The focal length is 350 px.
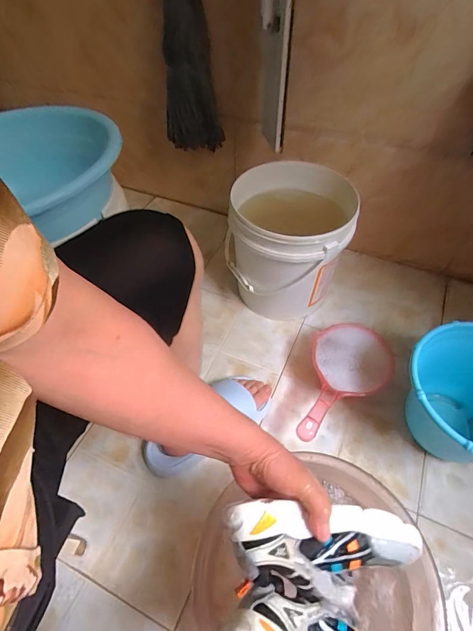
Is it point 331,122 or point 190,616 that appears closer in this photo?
point 190,616

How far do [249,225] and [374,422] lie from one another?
45.5 cm

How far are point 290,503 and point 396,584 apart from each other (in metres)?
0.30

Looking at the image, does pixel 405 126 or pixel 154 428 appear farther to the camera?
pixel 405 126

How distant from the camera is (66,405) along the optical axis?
26.4 cm

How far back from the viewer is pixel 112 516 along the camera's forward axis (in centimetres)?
58.4

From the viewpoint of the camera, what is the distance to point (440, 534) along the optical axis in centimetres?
57.2

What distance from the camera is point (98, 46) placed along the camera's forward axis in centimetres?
88.6

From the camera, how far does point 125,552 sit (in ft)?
1.82

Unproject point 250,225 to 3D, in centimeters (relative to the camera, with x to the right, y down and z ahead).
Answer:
(2.6, -16.4, 63.7)

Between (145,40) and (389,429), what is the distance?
40.23 inches

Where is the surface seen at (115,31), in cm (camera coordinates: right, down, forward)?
(-29.0, -68.2, 83.7)

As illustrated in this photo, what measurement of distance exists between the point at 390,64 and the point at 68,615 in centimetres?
109.2

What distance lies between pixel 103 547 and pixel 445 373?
67.0 centimetres

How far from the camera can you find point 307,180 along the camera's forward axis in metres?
0.80

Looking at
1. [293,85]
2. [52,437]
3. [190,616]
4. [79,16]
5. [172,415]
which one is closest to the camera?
[172,415]

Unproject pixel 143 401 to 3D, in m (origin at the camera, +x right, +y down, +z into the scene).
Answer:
(-0.074, 0.068, 0.276)

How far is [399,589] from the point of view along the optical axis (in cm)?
48.6

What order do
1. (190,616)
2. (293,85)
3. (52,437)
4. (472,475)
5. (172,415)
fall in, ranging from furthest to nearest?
(293,85) → (472,475) → (190,616) → (52,437) → (172,415)

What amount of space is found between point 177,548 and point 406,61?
953 millimetres

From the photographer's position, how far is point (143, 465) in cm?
63.4

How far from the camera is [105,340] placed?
0.26 metres

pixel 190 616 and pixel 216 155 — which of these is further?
pixel 216 155
